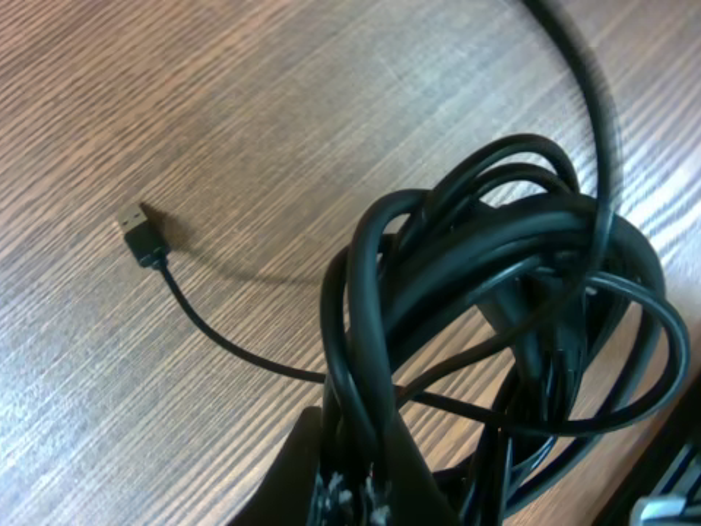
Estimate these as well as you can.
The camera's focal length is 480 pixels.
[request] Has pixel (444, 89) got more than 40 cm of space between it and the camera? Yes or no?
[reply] No.
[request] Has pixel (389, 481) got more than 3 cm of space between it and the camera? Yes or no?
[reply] Yes.
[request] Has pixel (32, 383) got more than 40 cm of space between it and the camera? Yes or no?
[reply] No.
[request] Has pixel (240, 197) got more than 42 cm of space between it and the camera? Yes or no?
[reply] No.
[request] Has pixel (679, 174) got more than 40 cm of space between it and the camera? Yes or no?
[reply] No.
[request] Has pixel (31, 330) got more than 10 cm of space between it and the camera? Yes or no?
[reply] Yes.
